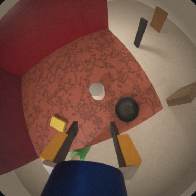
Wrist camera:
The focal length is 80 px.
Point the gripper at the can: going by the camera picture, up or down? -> Up.
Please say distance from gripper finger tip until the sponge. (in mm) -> Approximately 397 millimeters.
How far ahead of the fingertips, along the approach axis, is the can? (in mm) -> Approximately 244 millimeters.
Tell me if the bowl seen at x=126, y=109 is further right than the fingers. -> Yes.
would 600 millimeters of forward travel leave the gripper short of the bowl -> No.
